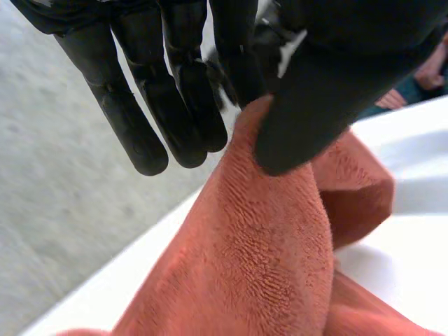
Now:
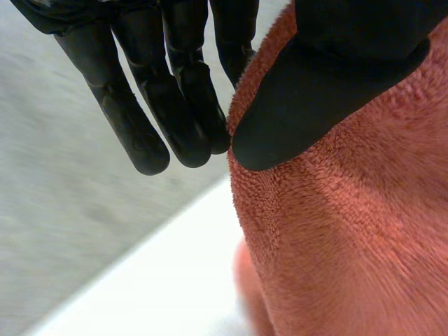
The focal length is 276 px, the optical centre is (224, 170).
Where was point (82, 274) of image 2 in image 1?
[32, 310]
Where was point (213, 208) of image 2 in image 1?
[161, 241]
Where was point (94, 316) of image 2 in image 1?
out of view
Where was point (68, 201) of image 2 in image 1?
[17, 240]
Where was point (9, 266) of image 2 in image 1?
out of view
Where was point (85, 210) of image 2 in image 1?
[35, 247]
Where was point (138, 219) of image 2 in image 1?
[91, 251]
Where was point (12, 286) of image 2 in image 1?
out of view
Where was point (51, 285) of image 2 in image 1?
out of view
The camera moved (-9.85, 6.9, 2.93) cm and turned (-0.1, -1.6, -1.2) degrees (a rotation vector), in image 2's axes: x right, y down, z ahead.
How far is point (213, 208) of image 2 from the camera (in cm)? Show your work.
Match in image 1: (161, 241)
Lens distortion: small
With the camera's turn undone = (161, 241) rotated by (0.1, 1.6, 1.2) degrees = (168, 239)
Disparity in x = 168 − 213 = -45 px
Pixels from centre = 168 − 224 = -56 px
Depth = (focal length × move right − pixels from centre × move ahead) ÷ disparity = (276 × (-9.85) − (-56) × 2.93) ÷ (-45) = (-2718.6 − (-164.08)) ÷ (-45) = -2554.52 ÷ (-45) = 56.8 cm
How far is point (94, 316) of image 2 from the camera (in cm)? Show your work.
Match in image 1: out of view, so can't triangulate
Depth ≈ 39.5 cm
